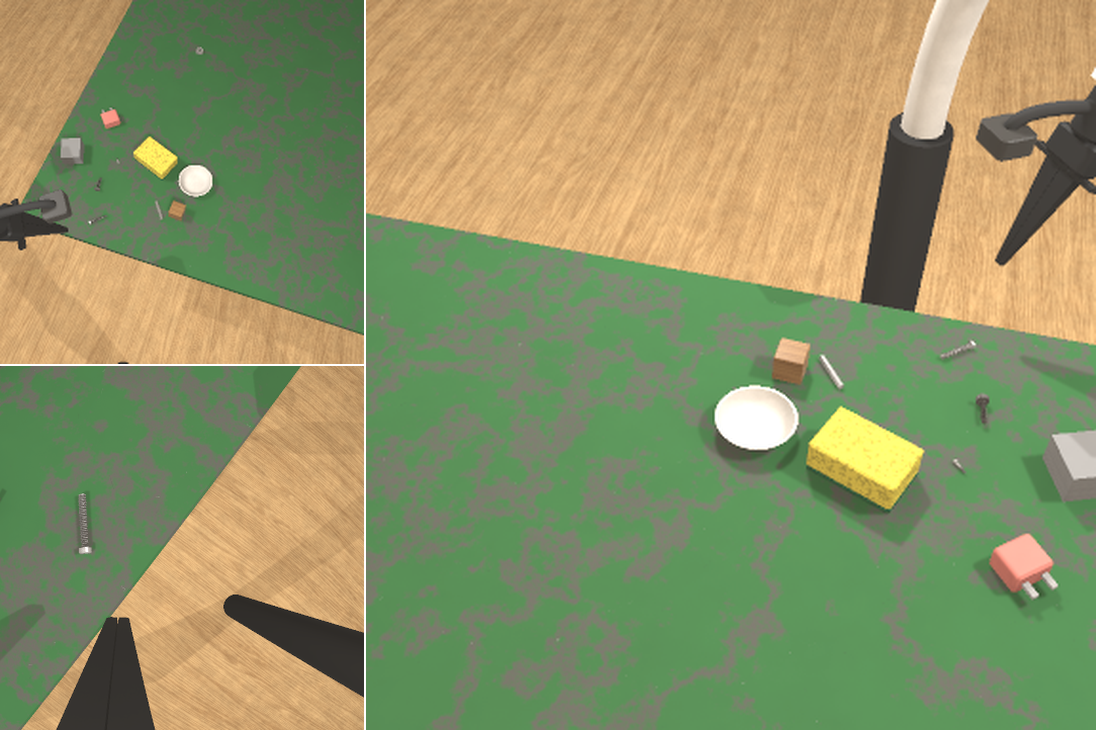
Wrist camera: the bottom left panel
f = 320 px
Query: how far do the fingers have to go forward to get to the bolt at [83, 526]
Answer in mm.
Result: 95
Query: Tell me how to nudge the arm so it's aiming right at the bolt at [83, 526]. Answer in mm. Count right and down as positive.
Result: [-31, -14]
